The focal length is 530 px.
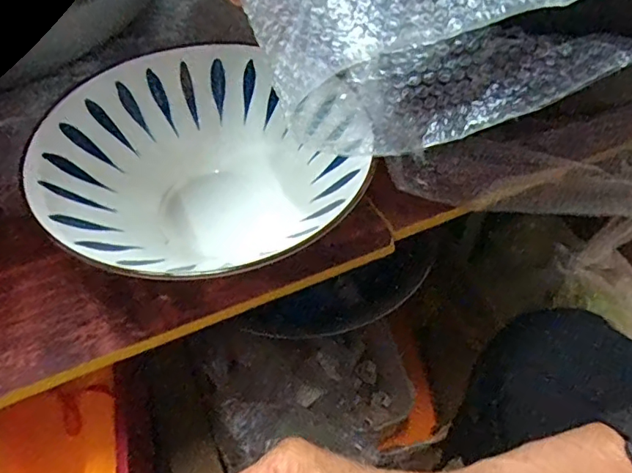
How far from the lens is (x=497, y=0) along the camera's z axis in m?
0.21

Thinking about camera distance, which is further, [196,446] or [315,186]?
[196,446]

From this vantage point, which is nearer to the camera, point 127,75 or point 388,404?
point 127,75

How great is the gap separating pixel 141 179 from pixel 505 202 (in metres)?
0.25

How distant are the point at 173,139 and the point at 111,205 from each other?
7.0 cm

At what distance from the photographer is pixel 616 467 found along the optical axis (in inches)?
9.71

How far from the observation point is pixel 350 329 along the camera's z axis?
2.282 ft

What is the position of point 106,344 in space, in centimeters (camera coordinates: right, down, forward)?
(-12.0, 6.2, 30.2)

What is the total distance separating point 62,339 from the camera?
302 millimetres

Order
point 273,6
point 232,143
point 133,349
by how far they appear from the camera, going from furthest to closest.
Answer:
point 232,143
point 133,349
point 273,6

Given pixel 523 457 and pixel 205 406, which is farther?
pixel 205 406

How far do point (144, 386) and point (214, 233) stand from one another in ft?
0.81

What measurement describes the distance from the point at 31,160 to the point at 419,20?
21.9 cm

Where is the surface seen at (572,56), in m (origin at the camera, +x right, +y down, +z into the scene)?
(0.124, -0.087, 0.253)

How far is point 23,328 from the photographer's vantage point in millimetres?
304

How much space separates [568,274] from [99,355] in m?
0.57

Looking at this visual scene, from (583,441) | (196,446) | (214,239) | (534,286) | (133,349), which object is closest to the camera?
(583,441)

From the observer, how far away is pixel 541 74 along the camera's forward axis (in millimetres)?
260

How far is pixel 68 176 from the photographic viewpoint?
0.31m

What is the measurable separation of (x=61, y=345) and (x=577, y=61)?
1.021 feet

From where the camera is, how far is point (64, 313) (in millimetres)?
311

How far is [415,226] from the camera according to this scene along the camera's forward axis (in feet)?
1.18

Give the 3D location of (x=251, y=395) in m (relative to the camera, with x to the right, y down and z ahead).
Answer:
(-0.069, 0.168, 0.557)
